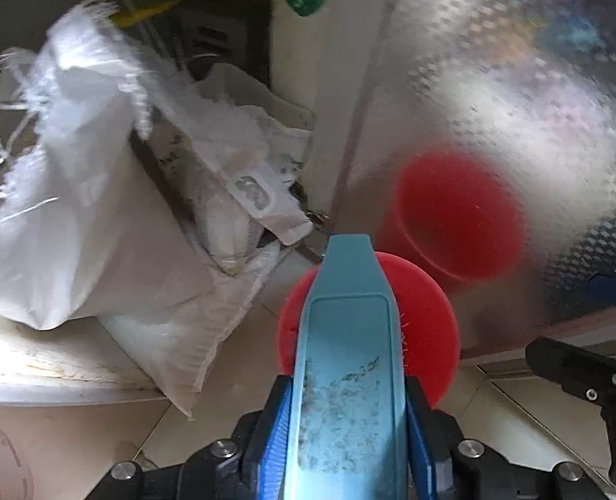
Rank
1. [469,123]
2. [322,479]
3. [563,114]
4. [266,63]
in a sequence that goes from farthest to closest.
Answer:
[266,63] > [469,123] > [563,114] > [322,479]

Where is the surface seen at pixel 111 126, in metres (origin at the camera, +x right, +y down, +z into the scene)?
(-0.089, -0.058, 0.128)

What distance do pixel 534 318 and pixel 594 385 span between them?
0.282 metres

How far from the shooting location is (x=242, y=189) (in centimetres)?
39.5

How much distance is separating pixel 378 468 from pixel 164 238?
338mm

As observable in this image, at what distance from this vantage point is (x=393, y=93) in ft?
0.785

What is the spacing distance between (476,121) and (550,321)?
0.230 metres

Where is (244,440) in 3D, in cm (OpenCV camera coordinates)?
(-1.7, 4.7, 7.5)

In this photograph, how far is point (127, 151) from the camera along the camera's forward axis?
0.817ft

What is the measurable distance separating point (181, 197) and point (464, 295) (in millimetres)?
384

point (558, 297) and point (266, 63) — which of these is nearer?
point (558, 297)

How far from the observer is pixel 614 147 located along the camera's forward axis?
0.134 meters

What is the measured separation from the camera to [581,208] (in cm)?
18.4

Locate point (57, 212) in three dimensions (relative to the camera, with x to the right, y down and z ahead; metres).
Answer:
(-0.138, -0.025, 0.150)

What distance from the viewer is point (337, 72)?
0.246m

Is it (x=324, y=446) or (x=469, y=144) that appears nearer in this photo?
(x=324, y=446)

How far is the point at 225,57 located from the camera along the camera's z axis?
1.111 ft

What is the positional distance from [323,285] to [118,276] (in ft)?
0.758

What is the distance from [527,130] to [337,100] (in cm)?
15.6

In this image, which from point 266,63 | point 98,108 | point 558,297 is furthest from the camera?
point 266,63

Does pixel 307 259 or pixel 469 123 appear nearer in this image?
pixel 469 123

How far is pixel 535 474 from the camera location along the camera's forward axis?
2.09 inches

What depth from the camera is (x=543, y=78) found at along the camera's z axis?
0.144 meters
